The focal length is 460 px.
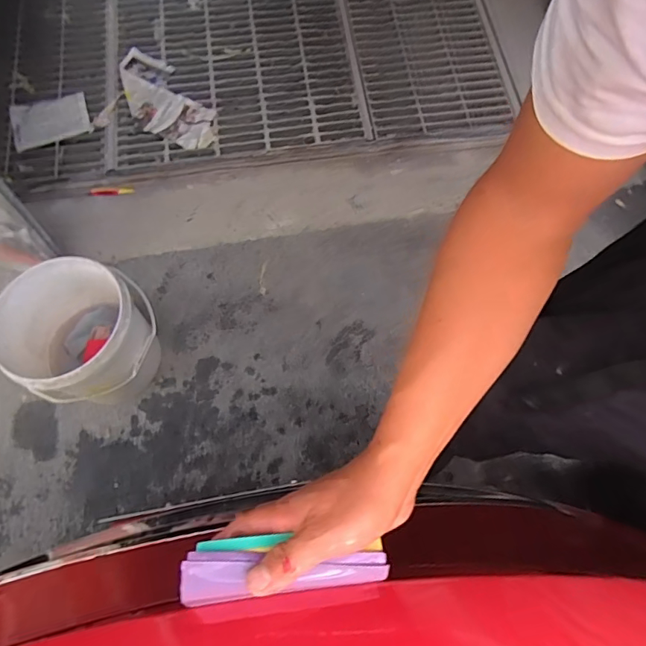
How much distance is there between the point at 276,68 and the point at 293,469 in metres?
1.609

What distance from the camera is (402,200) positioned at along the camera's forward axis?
168.4 cm

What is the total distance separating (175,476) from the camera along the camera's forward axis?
4.273 feet

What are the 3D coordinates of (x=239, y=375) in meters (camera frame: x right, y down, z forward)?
(-0.254, 0.154, 1.393)

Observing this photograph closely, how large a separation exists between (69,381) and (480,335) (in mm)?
957

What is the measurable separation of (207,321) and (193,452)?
15.27 inches

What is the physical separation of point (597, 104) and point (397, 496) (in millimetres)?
273

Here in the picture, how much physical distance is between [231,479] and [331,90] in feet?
4.999

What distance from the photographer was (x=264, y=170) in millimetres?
1677

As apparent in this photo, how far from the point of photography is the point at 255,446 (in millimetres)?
1329

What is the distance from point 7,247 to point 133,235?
37.5cm

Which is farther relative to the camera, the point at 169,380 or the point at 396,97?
the point at 396,97

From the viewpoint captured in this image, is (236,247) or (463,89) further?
(463,89)

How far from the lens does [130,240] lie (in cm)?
154.1

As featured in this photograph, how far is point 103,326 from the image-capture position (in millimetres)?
1325

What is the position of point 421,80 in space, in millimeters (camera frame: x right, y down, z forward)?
(418, -1035, 1858)

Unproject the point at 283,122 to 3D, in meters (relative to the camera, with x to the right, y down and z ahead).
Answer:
(-0.158, -0.798, 1.736)

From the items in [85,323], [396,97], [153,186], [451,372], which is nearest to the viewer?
[451,372]

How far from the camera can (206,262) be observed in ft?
5.036

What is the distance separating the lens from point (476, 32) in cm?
204.3

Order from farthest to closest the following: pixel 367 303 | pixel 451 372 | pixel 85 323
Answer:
pixel 367 303 → pixel 85 323 → pixel 451 372

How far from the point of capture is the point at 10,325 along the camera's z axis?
1.169 metres
